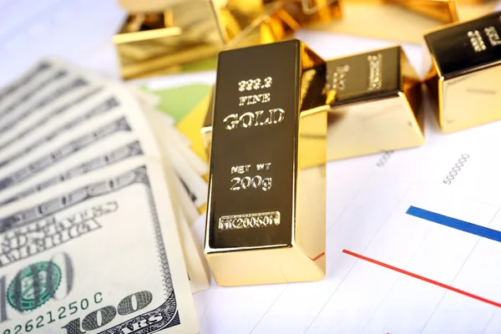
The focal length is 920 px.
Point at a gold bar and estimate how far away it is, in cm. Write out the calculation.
Pixel: (268, 167)
Edge pixels: (263, 282), (273, 43)
Size in the image = sqrt((273 - 263)**2 + (282 - 43)**2) = 239 px
True size ~ 8.0 cm
Depth = focal length * true size / size in the image = 920 * 8.0 / 239 = 30.8 cm
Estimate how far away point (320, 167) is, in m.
0.322
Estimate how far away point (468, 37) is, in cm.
32.7
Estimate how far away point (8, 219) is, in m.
0.364
